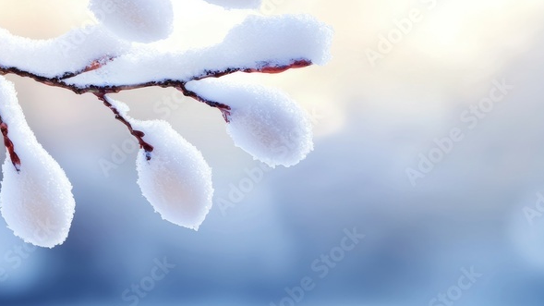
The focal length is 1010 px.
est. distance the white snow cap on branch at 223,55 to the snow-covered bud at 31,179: 2.7in
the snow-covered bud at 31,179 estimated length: 2.0in
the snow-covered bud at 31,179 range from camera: 11.3in
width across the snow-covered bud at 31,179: 0.7in
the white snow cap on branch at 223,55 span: 2.8in
